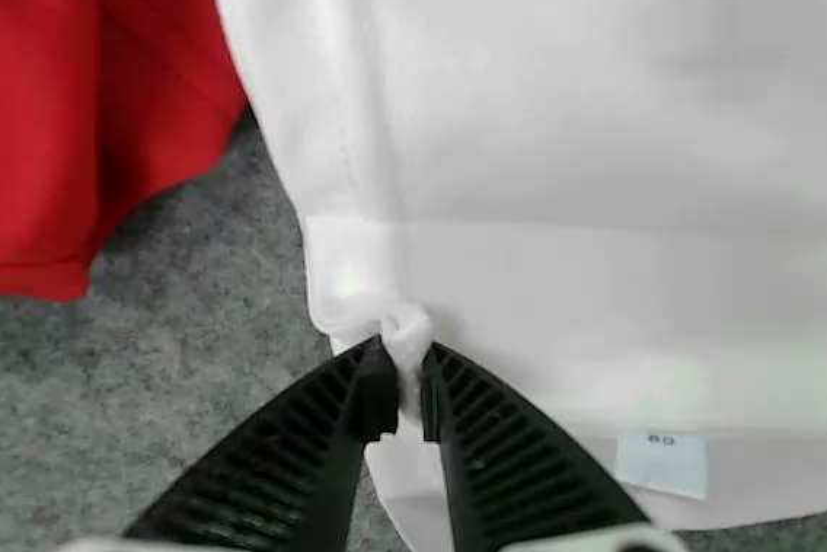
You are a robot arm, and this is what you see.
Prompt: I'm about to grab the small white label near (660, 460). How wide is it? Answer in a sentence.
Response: To fit around the small white label near (660, 460), the fingers should spread 1.2 centimeters.

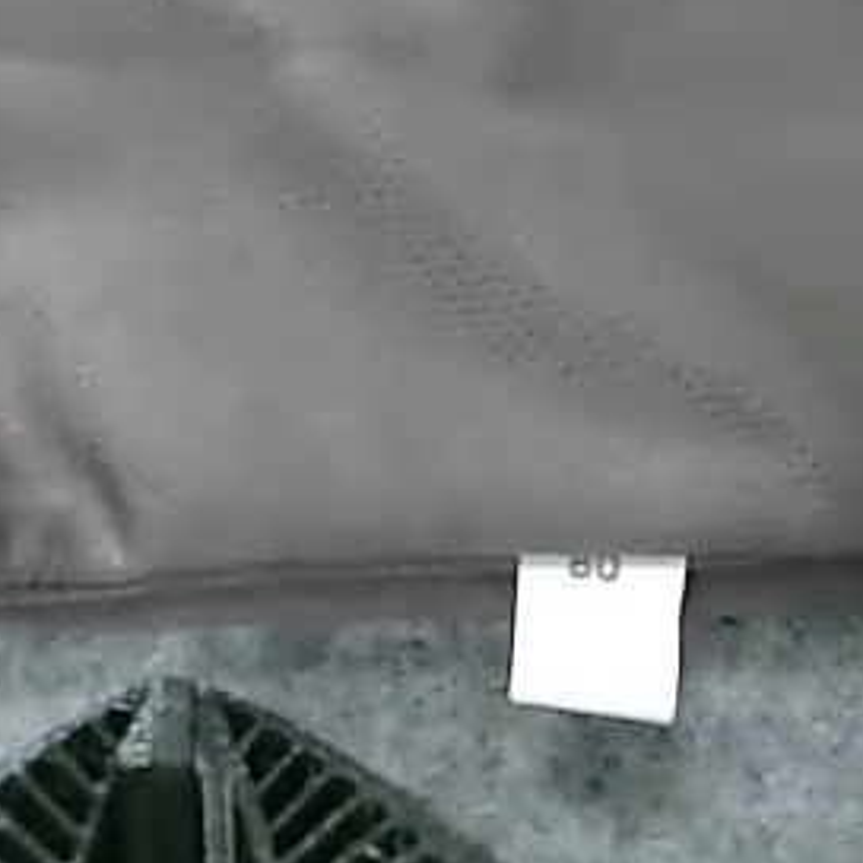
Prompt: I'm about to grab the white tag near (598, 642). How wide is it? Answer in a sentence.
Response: To fit around the white tag near (598, 642), the fingers should spread 1.4 centimeters.

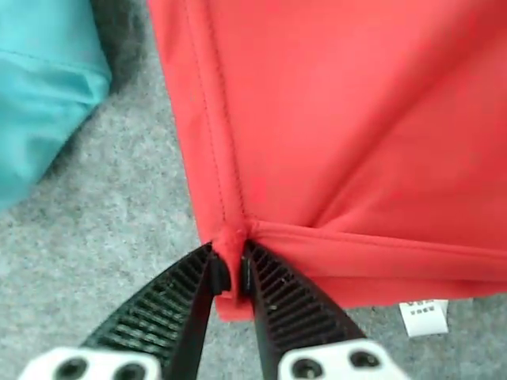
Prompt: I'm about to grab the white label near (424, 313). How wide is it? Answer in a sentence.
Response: To fit around the white label near (424, 313), the fingers should spread 1.5 centimeters.

